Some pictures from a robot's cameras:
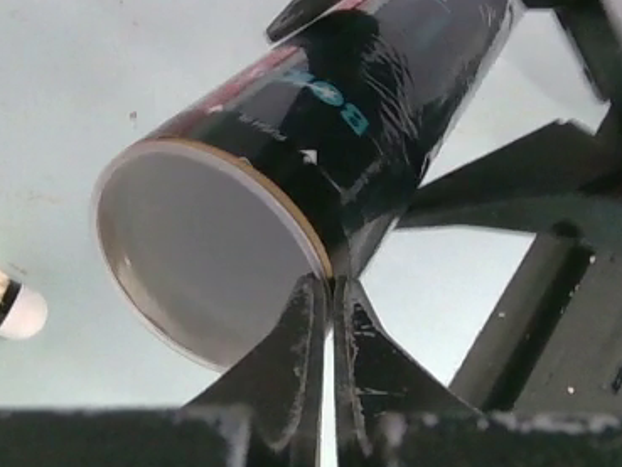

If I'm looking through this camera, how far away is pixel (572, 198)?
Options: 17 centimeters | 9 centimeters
17 centimeters
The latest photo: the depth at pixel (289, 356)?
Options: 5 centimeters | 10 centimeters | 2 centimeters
10 centimeters
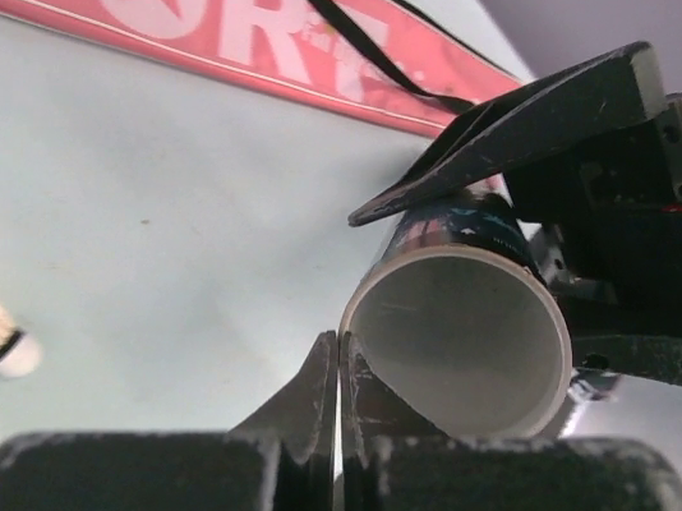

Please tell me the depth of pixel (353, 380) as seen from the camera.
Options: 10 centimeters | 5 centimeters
10 centimeters
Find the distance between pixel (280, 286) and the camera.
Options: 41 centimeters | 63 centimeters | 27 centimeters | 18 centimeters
41 centimeters
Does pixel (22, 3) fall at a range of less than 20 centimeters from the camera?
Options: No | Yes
No
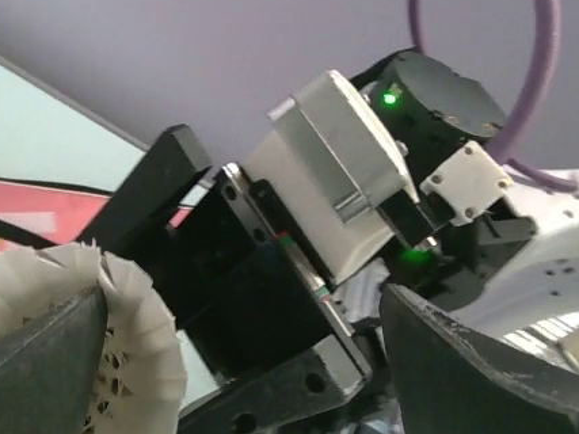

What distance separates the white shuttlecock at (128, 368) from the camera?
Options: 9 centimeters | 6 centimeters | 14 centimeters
14 centimeters
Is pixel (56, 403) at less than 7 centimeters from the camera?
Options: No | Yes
No
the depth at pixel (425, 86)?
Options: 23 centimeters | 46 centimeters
23 centimeters
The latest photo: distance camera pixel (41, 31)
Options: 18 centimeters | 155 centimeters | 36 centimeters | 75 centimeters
75 centimeters
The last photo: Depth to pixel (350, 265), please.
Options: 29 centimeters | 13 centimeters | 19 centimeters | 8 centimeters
19 centimeters
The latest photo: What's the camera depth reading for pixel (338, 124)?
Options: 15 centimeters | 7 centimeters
15 centimeters
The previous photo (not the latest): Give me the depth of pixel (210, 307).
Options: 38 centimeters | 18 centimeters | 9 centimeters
38 centimeters
